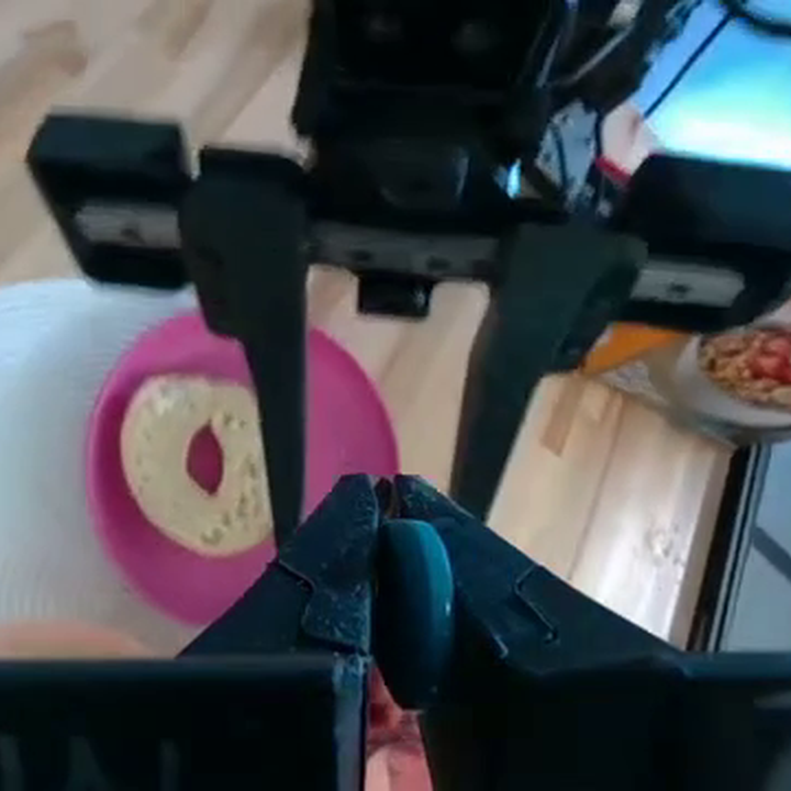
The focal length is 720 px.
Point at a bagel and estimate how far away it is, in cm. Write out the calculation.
Pixel: (216, 524)
Endpoints: (182, 377), (204, 554)
Span in pixels = sqrt((204 - 182)^2 + (554 - 377)^2) = 178 px
Actual span ≈ 10.1 cm
Depth = focal length * actual span / span in pixels = 720 * 10.1 / 178 = 40.9 cm
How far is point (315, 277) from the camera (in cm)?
49.7
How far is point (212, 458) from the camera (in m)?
0.411
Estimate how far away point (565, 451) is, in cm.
57.6
